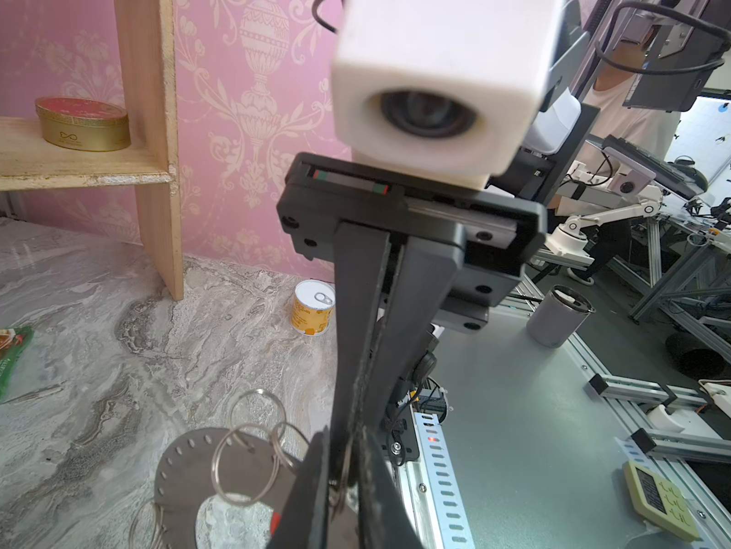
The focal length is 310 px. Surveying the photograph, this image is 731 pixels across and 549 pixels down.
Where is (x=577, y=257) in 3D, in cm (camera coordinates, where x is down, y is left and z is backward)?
(-5.8, -76.5, -117.3)

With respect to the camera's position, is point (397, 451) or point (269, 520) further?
point (397, 451)

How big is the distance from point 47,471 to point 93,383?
98 mm

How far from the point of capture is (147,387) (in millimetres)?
387

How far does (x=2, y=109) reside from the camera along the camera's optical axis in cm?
49.9

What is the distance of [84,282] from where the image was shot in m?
0.482

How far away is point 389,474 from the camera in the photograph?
0.076 m

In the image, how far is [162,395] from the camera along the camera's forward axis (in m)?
0.385

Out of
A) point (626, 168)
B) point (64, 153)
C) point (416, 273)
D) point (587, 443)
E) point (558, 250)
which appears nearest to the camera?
point (416, 273)

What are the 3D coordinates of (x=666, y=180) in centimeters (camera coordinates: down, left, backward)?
(-13.3, -45.4, -49.7)

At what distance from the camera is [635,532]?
447 millimetres

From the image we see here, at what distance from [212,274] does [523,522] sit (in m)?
0.611

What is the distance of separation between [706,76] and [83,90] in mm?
905

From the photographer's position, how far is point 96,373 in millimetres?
379

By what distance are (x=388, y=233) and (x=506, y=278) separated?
0.054m

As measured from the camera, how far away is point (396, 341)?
0.344ft

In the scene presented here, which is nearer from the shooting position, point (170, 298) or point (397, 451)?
point (397, 451)
